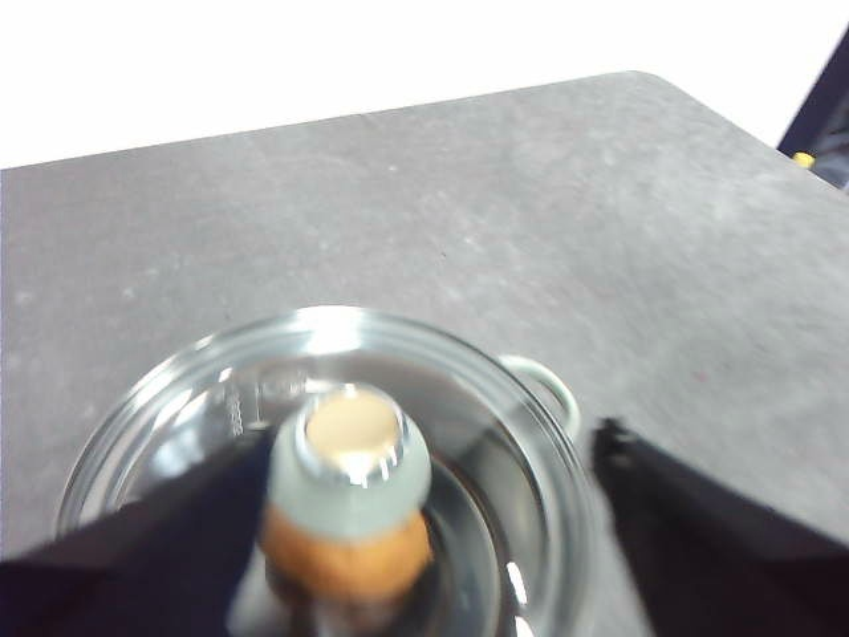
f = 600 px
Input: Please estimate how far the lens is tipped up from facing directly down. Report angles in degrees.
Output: 44
